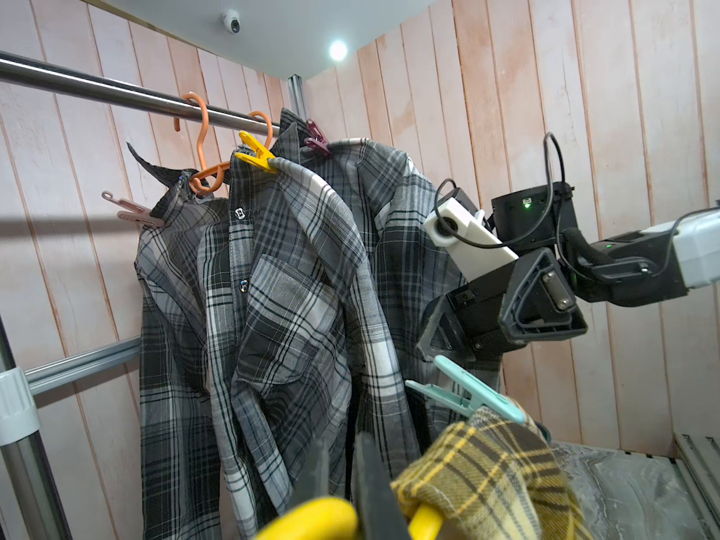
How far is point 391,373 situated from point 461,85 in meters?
0.66

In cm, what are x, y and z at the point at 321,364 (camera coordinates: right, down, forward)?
(-4.2, 9.5, 31.9)

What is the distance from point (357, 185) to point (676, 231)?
30.0 centimetres

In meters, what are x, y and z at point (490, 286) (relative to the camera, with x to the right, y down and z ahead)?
(0.110, 0.014, 0.264)

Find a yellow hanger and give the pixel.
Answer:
(315, 518)

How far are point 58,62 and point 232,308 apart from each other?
0.50 metres

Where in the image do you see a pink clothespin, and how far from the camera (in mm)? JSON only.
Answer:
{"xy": [133, 213], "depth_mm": 397}

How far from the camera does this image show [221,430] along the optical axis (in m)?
0.30

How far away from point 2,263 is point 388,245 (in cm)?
51.1

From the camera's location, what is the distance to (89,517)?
1.354ft

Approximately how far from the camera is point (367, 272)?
0.923 feet

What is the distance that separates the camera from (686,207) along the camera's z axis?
559mm

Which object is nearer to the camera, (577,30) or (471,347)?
(471,347)

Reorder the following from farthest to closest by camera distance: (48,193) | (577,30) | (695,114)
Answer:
(577,30), (695,114), (48,193)

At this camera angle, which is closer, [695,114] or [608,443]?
[695,114]

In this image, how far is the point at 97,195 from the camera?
1.554ft

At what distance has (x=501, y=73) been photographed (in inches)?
25.98

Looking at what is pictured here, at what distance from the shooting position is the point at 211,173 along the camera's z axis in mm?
352

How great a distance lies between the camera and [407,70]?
0.74m
